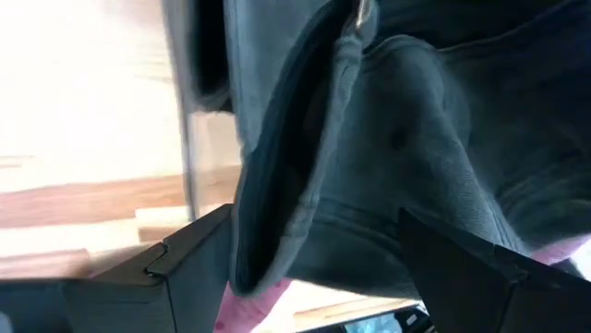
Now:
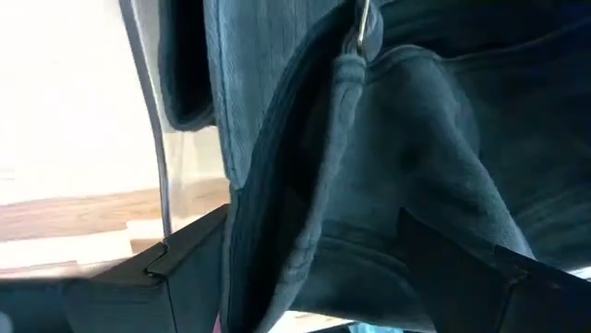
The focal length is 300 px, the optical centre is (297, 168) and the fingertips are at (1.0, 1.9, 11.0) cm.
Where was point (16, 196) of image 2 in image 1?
[35, 182]
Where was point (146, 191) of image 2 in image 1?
[159, 177]
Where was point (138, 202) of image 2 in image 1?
[150, 189]
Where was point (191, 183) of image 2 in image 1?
[205, 170]
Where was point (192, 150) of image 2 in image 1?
[207, 137]
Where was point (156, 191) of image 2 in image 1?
[169, 178]
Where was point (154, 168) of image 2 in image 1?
[176, 151]
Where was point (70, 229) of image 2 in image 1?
[82, 217]
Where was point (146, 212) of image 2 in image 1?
[156, 199]
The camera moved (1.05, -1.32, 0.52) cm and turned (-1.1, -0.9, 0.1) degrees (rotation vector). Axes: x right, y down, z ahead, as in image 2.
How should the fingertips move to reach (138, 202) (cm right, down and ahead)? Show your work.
In image 1: (150, 189)
Lens distortion: small
Without the rotation = (150, 189) rotated by (1.1, 0.9, -0.1) degrees = (156, 183)
Parallax in y = 183 - 202 = -19 px
Pixels from centre = 183 - 168 = 15 px
Depth = (focal length × move down - pixels from centre × move ahead) / parallax = (300 × (-1.32) - 15 × 0.52) / (-19) = (-396 - 7.8) / (-19) = -403.8 / (-19) = 21.3 cm
Right of the camera = (x - centre x) × depth / focal length = (138 - 297) × 21.3 / 300 = -11.3 cm
Down from the camera = (y - centre y) × depth / focal length = (202 - 168) × 21.3 / 300 = 2.4 cm
From the fingertips = (right, down, depth) - fingertips = (-11.3, 2.4, 21.3) - (1.0, 1.9, 11.0) = (-12.3, 0.5, 10.3) cm
If I closed now, would that point be between the fingertips? no
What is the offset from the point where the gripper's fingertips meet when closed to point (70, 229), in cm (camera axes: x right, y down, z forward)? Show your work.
In image 1: (82, 217)
Lens distortion: small
Without the rotation = (82, 217) rotated by (1.1, 0.9, -0.1) degrees = (90, 211)
Parallax in x = 90 - 70 = 20 px
Pixels from centre = 90 - 297 = -207 px
Depth = (focal length × move right - pixels from centre × move ahead) / parallax = (300 × 1.05 - (-207) × 0.52) / 20 = (315 - (-107.64)) / 20 = 422.64 / 20 = 21.1 cm
Right of the camera ≈ -16.2 cm
Down from the camera ≈ 4.3 cm
From the fingertips = (right, down, depth) - fingertips = (-16.2, 4.3, 21.1) - (1.0, 1.9, 11.0) = (-17.2, 2.4, 10.1) cm
If I closed now, would that point be between the fingertips? no
